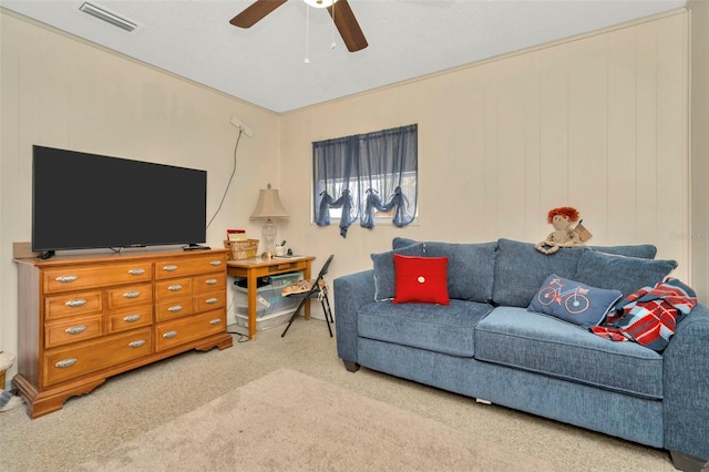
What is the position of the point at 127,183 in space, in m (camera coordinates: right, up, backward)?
(-1.75, 0.41, -2.55)

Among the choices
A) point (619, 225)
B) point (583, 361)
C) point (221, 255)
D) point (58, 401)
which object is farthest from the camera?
point (221, 255)

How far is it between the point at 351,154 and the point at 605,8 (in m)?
2.34

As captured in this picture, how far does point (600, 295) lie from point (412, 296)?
3.84 ft

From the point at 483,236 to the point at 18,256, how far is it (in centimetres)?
353

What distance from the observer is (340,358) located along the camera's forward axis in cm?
261

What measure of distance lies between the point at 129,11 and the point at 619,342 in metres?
3.56

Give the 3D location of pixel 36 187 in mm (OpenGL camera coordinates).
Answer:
(-2015, 305, -2084)

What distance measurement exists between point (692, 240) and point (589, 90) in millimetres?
1281

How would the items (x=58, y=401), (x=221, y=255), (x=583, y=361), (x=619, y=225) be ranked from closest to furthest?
1. (x=583, y=361)
2. (x=58, y=401)
3. (x=619, y=225)
4. (x=221, y=255)

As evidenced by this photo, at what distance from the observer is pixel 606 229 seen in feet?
8.14

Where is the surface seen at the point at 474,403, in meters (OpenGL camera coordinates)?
(0.76, -1.05, -2.07)

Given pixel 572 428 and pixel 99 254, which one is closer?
pixel 572 428

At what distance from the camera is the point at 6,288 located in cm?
223

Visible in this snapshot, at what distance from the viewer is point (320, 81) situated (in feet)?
10.9

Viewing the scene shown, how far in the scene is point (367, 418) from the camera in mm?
1843

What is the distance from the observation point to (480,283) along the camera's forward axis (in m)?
2.61

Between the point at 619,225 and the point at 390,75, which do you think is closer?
the point at 619,225

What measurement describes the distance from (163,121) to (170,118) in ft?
0.26

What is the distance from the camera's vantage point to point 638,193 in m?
2.38

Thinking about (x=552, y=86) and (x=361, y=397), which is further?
(x=552, y=86)

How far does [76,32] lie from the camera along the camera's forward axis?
246 cm

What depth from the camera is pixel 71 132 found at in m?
2.50
